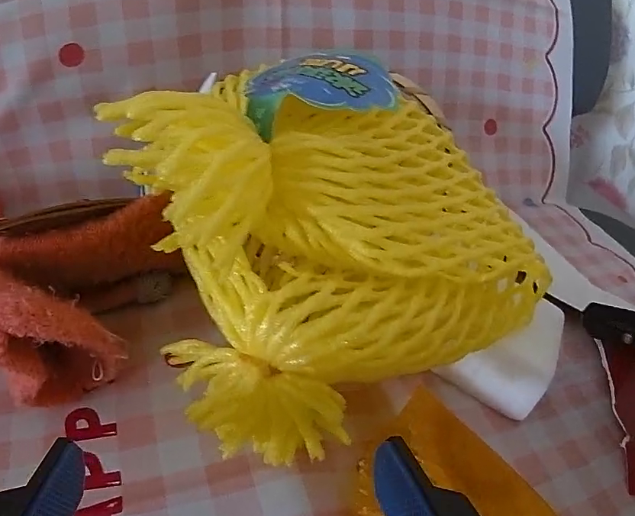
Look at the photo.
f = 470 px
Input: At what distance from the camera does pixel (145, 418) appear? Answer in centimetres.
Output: 16.3 cm
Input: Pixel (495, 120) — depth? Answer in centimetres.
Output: 39.1 cm
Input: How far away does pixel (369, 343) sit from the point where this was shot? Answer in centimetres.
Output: 13.3 cm
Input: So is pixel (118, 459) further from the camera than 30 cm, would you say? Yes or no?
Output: no
